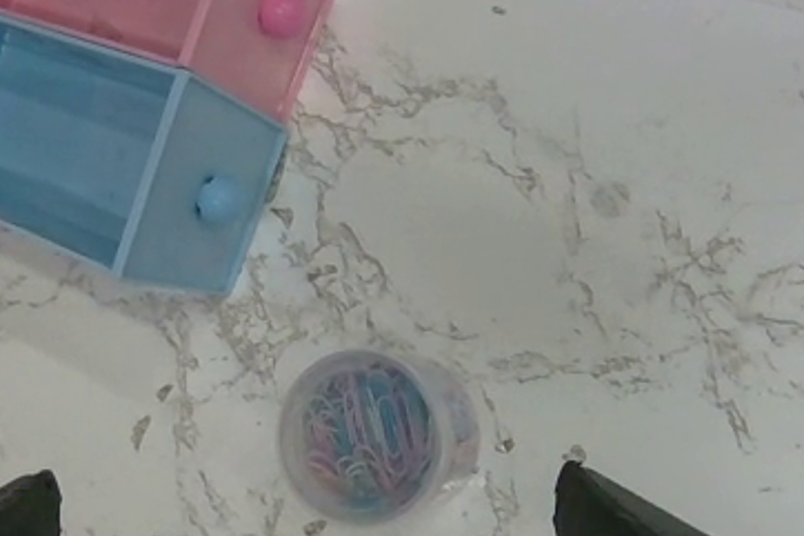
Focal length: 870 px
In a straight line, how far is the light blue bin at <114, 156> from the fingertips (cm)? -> 28.5 cm
